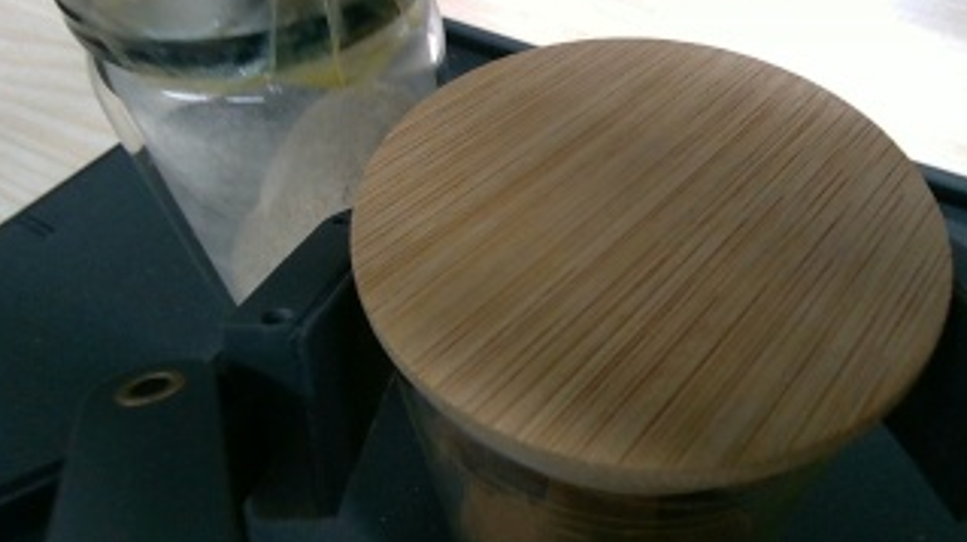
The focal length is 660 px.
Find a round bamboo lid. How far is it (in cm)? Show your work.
Position in the image: (653, 249)
Edges: (356, 266), (950, 266)
Size in pixels = 950 − 356 = 594 px
Actual size ≈ 6.6 cm
Distance = focal length × actual size ÷ size in pixels = 660 × 6.6 ÷ 594 = 7.3 cm
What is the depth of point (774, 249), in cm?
7.2
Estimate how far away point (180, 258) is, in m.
0.224
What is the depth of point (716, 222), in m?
0.074
